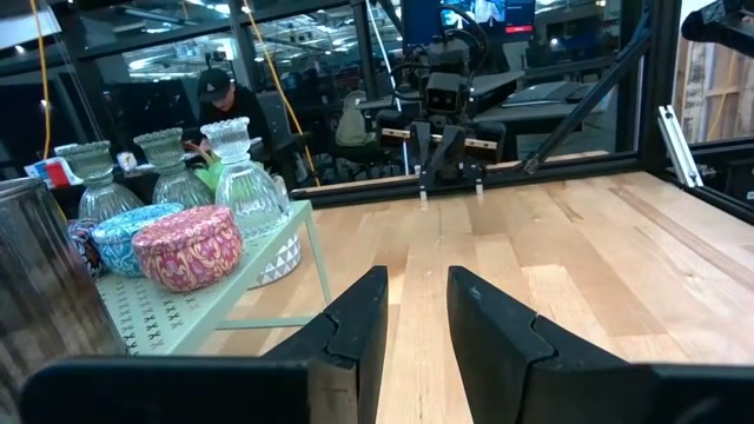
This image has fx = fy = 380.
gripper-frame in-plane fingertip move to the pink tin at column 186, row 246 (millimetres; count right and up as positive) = -127, -39
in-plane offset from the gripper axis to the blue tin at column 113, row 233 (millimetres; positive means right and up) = -195, -45
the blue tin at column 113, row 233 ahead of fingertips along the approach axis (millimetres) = 144
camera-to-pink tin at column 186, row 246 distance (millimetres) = 227
